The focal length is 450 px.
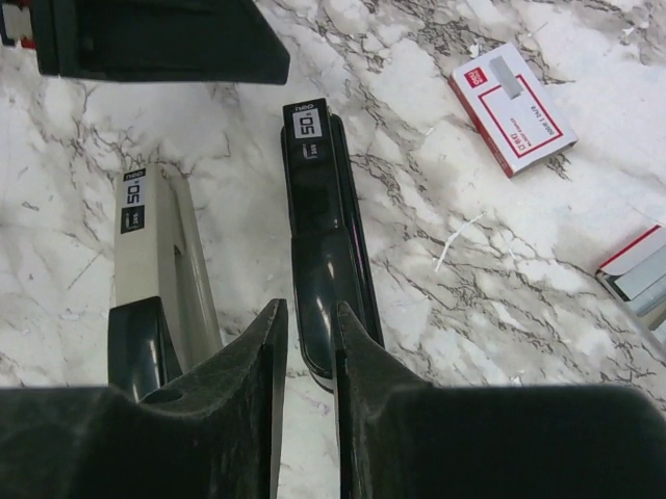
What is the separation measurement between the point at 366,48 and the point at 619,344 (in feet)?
0.71

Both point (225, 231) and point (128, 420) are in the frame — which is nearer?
point (128, 420)

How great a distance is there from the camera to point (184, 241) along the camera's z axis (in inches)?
10.15

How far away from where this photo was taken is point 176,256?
0.25 meters

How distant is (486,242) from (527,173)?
0.05 meters

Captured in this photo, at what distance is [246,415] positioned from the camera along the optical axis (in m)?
0.07

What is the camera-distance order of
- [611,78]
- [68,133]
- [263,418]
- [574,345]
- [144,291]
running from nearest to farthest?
[263,418] → [144,291] → [574,345] → [611,78] → [68,133]

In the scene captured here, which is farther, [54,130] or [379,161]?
[54,130]

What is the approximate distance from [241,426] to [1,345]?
0.908 ft

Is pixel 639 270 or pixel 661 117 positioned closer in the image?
pixel 639 270

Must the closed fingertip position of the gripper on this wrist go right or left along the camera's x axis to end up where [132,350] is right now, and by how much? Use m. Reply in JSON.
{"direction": "left", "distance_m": 0.080}

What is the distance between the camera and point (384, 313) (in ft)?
0.80

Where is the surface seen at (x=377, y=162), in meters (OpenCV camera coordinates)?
(0.025, -0.050, 0.261)

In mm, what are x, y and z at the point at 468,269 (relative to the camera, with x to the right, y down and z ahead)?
(73, 11, 244)

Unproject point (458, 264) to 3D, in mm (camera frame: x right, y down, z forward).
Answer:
(68, 8, 245)

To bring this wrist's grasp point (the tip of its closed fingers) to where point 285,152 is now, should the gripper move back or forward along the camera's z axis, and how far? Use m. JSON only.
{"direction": "forward", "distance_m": 0.076}

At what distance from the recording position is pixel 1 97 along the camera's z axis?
303 millimetres

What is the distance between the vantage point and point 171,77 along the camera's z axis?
153 mm

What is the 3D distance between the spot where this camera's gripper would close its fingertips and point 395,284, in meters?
0.11

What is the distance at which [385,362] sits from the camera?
9.2cm

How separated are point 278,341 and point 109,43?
0.361ft

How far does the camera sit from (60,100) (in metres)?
0.30

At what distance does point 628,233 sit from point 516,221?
0.06 metres

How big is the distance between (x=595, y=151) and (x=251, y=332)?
226 mm

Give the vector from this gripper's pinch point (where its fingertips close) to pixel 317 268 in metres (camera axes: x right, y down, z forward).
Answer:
(0.000, -0.011, 0.054)

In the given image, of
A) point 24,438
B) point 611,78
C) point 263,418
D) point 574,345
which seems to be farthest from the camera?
point 611,78

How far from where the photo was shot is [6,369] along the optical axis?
0.27m
